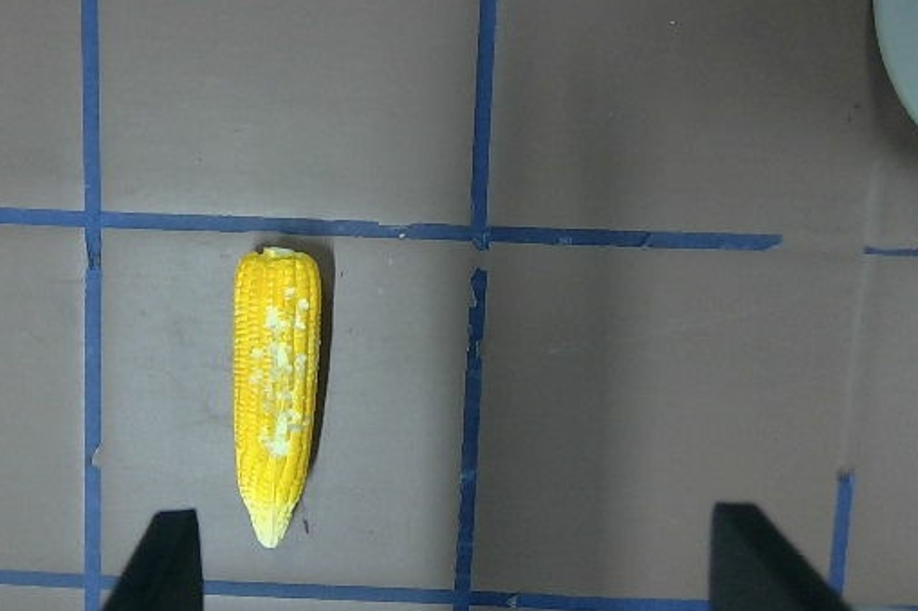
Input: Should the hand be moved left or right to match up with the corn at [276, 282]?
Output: left
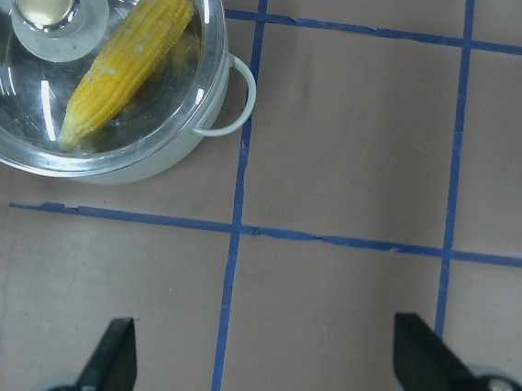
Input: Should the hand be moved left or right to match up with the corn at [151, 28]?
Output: left
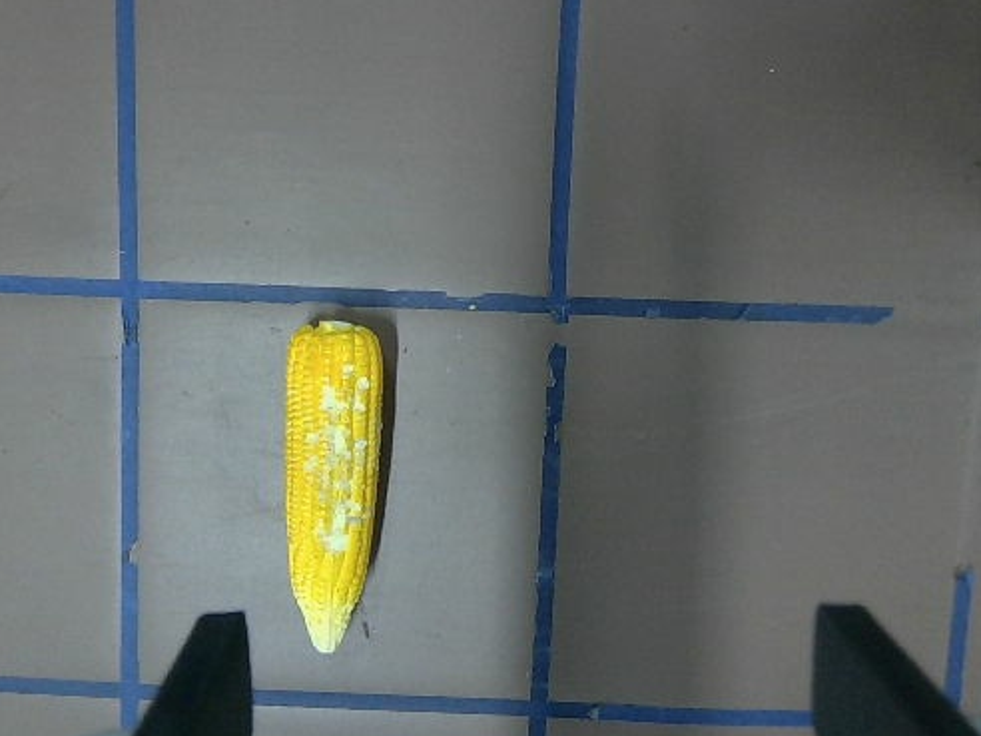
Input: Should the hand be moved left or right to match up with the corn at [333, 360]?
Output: left
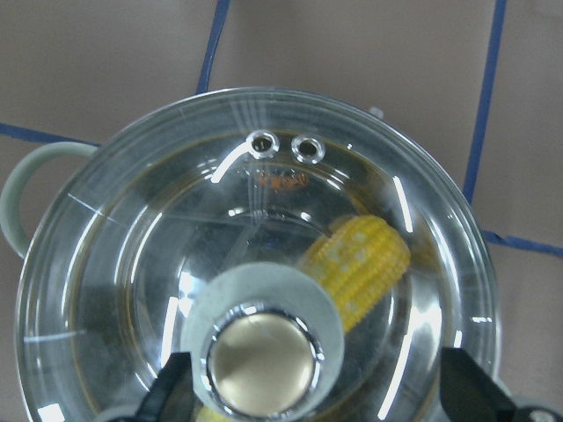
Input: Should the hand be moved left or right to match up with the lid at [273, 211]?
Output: left
